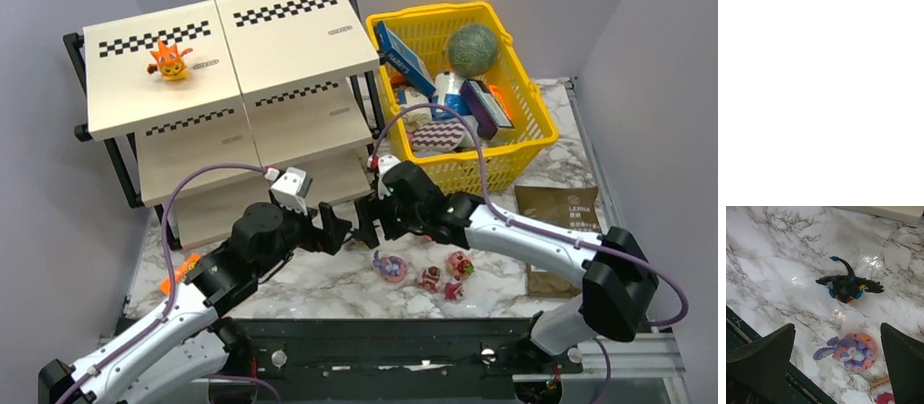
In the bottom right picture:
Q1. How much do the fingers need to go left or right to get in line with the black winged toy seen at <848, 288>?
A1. Right 0.013 metres

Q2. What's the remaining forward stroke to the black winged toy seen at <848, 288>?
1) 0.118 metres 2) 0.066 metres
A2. 2

